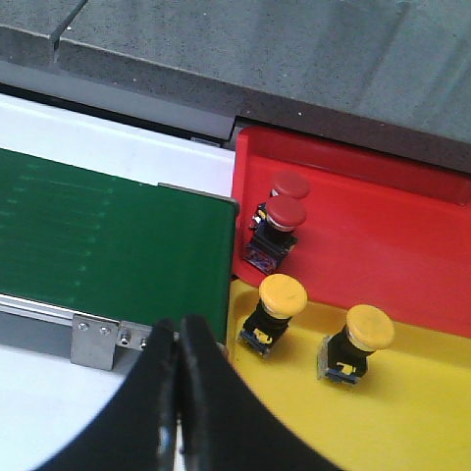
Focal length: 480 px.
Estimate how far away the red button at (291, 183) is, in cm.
46.7
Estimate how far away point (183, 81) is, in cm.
55.4
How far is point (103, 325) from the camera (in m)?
0.343
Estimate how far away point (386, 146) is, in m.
0.568
